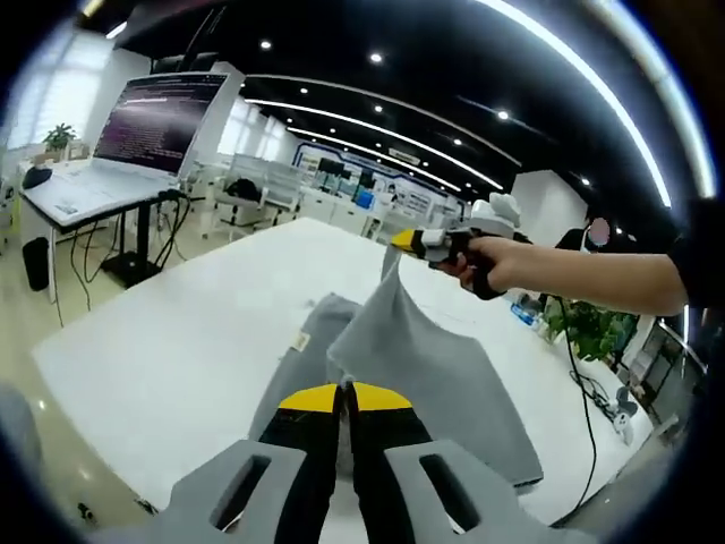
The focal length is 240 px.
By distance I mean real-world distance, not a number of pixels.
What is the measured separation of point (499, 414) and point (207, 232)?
289.8 cm

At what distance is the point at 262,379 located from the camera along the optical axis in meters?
0.219

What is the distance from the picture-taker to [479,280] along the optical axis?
31.6 cm

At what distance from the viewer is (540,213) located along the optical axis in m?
2.707

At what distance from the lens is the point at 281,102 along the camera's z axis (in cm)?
404.7

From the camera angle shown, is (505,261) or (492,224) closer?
(505,261)

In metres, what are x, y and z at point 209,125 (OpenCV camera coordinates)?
(-2.610, -2.628, 3.006)

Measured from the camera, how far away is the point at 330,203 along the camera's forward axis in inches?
112.39

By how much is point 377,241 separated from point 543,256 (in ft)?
8.831

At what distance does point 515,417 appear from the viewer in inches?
11.04

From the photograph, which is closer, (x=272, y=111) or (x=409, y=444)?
(x=409, y=444)

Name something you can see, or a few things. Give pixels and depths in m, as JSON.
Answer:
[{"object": "worktop", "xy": [170, 329], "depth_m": 0.211}]

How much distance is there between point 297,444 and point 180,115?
19.65 inches

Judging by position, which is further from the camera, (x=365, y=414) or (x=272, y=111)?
(x=272, y=111)

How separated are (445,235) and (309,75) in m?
4.608

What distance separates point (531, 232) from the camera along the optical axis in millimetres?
2819

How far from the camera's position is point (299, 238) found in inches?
28.97

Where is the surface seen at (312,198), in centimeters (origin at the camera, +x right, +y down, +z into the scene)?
(-56.3, -94.2, 284.7)
